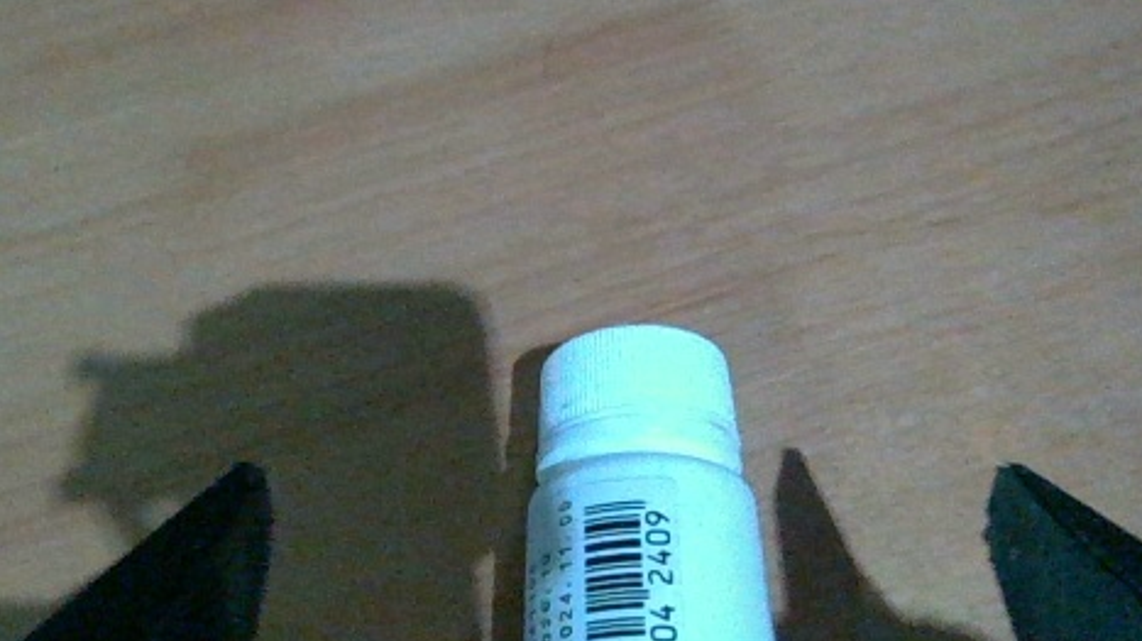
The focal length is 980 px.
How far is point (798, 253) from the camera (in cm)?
16.6
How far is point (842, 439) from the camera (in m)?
0.147
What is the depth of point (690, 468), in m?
0.119
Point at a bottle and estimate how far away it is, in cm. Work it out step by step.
Position in the image: (646, 578)
Edges: (526, 576), (766, 576)
Apparent size = 766 - 526 = 240 px
Actual size ≈ 2.9 cm
Depth = focal length * actual size / apparent size = 980 * 2.9 / 240 = 11.8 cm
